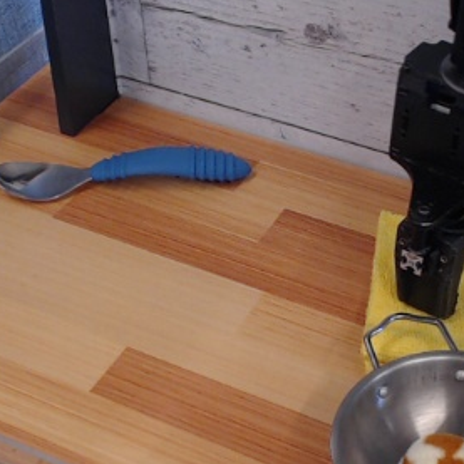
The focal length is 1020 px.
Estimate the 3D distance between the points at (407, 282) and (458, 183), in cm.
5.4
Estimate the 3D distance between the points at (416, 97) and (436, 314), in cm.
9.8
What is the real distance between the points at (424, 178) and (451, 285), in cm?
4.8
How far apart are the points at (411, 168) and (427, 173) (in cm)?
0.8
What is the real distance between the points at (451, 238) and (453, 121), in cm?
4.9
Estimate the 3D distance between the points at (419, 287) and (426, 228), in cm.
4.8
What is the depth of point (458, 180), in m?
0.44
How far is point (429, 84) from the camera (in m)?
0.42
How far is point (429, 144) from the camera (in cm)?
44.0
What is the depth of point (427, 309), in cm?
46.9
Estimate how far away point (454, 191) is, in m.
0.43
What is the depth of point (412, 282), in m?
0.47
